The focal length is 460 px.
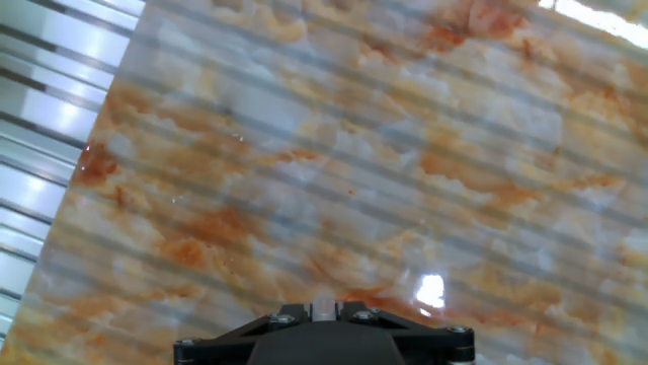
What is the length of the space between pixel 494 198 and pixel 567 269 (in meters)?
0.099

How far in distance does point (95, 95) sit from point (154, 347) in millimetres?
253

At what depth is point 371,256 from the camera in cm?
45.1

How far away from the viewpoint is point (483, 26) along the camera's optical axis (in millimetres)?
462

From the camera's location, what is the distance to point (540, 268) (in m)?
0.452

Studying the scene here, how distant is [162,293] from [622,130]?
484 millimetres

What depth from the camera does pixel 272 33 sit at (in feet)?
1.508

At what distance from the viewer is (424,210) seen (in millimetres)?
453

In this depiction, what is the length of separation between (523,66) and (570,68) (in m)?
0.047

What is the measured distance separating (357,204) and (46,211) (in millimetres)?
306

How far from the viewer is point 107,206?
1.477 ft

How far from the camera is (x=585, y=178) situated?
456 mm

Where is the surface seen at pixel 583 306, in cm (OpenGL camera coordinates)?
(25.1, -11.5, -45.1)

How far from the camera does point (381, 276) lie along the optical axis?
45.0 centimetres

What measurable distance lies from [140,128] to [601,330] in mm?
496

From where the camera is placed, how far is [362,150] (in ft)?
1.494

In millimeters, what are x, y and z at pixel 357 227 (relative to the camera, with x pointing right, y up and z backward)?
(30, -38, -452)

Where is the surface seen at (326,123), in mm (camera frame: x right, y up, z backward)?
(-2, 66, -456)
